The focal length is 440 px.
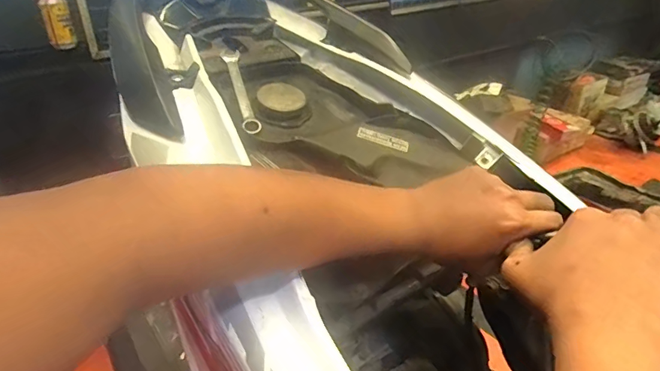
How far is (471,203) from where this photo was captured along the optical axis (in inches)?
13.89

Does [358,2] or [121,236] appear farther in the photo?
[358,2]

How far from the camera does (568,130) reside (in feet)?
6.724

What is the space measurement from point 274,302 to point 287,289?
12mm

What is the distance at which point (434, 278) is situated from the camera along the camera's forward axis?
0.468 metres

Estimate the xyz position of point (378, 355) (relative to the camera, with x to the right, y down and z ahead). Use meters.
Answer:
(0.061, 0.216, 0.562)

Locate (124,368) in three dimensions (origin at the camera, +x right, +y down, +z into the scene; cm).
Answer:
(-31.1, 27.7, 65.8)

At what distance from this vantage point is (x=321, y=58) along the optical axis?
0.576m

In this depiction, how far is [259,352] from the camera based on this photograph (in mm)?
283

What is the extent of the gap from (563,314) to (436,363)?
1.293 ft

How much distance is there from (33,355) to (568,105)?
274.4cm

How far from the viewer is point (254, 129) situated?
448 millimetres

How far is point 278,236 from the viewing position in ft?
0.793

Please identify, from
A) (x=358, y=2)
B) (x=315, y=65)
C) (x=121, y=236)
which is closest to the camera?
(x=121, y=236)

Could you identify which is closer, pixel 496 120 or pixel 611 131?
pixel 496 120

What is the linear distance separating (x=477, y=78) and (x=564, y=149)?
559 millimetres

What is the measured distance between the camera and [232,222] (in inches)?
8.68

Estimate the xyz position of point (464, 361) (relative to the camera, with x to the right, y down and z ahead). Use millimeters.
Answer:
(183, 240, 608)

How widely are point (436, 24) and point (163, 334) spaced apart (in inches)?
69.96

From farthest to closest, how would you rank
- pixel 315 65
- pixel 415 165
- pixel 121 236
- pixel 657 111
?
pixel 657 111 → pixel 315 65 → pixel 415 165 → pixel 121 236

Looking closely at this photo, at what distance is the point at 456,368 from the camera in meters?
0.607

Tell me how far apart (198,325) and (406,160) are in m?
0.257

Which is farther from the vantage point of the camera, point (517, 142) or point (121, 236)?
point (517, 142)
